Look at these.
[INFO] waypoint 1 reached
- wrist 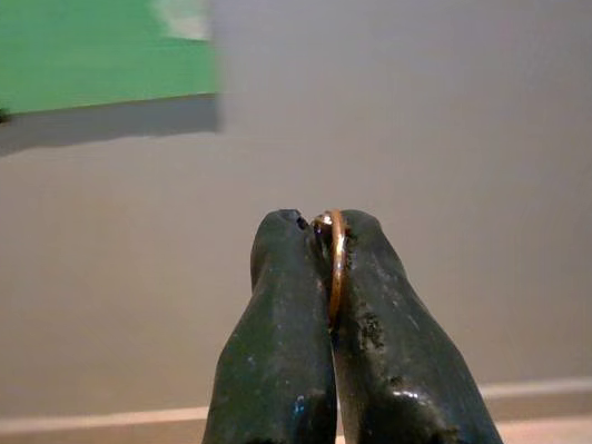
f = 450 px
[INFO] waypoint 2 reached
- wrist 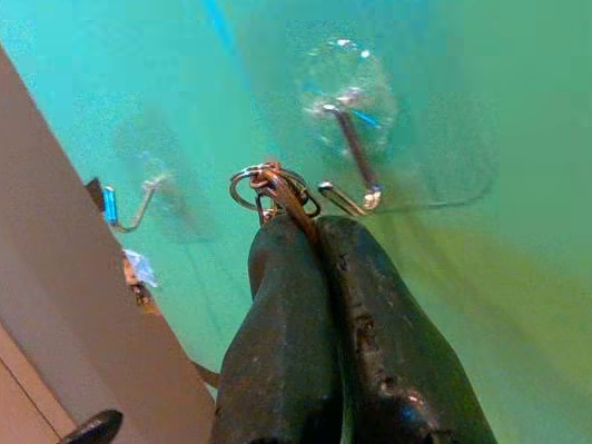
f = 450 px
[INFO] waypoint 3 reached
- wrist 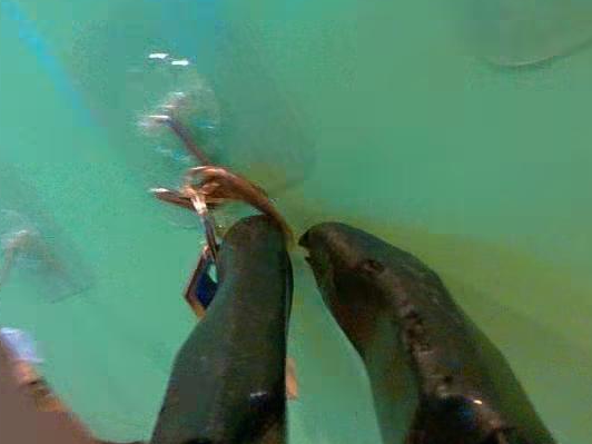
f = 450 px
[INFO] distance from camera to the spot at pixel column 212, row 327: 0.07 meters
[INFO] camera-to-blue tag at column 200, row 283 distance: 0.12 meters
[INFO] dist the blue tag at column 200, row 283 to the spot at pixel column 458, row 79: 0.08 meters
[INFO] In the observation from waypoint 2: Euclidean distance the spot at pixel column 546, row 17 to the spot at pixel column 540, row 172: 0.03 meters
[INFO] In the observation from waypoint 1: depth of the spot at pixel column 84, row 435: 0.76 meters
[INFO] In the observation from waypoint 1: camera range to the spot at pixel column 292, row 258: 0.08 meters
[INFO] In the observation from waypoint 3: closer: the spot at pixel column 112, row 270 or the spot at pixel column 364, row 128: the spot at pixel column 364, row 128
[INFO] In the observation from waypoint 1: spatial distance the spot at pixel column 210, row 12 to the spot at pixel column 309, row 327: 0.40 meters
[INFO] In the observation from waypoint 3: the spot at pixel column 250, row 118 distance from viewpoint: 0.10 meters
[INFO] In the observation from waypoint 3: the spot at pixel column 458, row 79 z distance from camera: 0.08 meters
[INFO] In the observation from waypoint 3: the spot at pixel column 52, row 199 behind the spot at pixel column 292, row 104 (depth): 0.04 meters
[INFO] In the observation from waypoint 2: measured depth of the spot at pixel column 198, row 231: 0.19 meters
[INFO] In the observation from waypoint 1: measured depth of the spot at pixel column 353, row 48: 0.43 meters
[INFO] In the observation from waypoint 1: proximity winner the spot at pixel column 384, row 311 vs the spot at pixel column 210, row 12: the spot at pixel column 384, row 311
